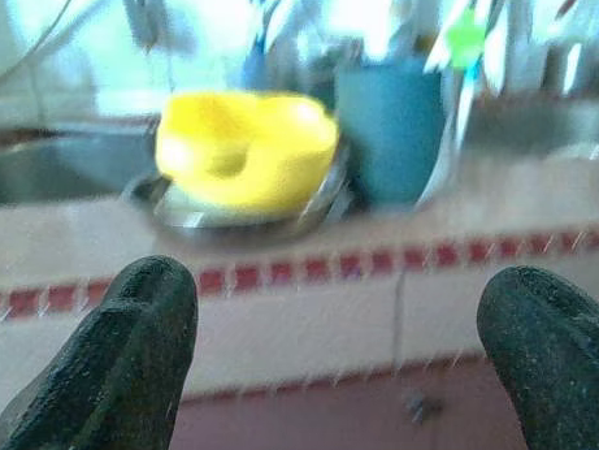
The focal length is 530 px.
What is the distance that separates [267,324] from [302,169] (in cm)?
9.1

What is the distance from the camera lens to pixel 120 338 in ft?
0.229

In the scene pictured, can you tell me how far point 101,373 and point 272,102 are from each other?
0.342 m

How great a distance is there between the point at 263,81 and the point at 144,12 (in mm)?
176

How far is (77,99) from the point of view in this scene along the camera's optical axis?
0.772 meters

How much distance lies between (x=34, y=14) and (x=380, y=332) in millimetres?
670

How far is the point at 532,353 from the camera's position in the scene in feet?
0.272

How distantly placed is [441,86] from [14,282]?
28.1cm

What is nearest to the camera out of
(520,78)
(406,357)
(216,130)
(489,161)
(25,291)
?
(25,291)

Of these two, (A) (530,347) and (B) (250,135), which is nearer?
(A) (530,347)

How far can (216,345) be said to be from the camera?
0.300 metres

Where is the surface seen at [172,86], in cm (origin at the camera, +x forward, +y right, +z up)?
(79.0, -18.9, 20.5)

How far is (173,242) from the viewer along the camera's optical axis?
1.077ft

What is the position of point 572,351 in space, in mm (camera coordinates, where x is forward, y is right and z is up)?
(72, 38, -18)

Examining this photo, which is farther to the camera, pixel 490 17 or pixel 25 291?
pixel 490 17

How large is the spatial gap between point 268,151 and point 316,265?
7.1 cm

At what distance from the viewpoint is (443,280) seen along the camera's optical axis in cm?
31.0

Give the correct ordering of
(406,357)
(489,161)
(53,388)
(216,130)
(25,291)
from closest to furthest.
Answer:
(53,388), (25,291), (406,357), (216,130), (489,161)

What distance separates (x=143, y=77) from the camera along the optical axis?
0.777 m

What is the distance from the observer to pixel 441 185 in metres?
0.375

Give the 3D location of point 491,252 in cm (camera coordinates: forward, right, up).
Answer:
(31.5, 11.6, -1.7)

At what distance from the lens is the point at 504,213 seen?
36.0 cm

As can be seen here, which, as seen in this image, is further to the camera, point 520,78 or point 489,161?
point 520,78
